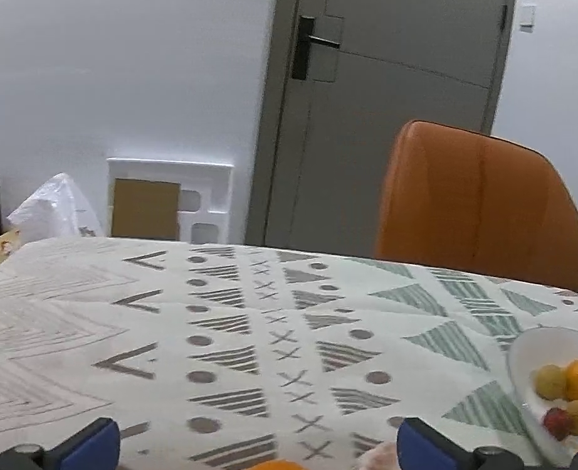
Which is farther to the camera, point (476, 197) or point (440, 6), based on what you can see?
point (440, 6)

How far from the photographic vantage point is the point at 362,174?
171.6cm

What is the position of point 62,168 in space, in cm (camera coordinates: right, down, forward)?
(-83.0, -27.3, 158.2)

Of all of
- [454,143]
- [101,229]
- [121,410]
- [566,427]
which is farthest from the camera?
[101,229]

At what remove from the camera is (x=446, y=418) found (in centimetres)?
28.3

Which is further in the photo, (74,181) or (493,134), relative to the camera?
(493,134)

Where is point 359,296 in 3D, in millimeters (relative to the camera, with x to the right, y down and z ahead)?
(66, 57, 433)

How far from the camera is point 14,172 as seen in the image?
1.559 meters

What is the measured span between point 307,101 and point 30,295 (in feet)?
4.563

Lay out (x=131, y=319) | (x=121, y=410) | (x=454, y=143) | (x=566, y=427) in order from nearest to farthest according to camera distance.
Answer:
(x=121, y=410) < (x=566, y=427) < (x=131, y=319) < (x=454, y=143)

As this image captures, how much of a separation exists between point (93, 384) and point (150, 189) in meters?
1.415

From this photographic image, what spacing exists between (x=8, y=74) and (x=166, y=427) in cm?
169.0

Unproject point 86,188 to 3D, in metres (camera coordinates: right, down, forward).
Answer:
(-0.746, -0.192, 1.619)

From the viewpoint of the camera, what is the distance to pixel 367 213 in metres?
1.766

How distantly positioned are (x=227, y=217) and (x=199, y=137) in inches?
12.23

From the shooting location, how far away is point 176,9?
1.446 metres

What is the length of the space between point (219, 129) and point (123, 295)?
1.314 meters

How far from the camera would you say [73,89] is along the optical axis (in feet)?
4.895

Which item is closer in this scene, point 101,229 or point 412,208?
point 412,208

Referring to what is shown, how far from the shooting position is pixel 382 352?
1.116 ft

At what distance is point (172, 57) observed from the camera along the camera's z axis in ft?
4.939

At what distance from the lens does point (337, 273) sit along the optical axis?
0.477 meters

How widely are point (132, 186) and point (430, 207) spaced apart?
3.829 ft
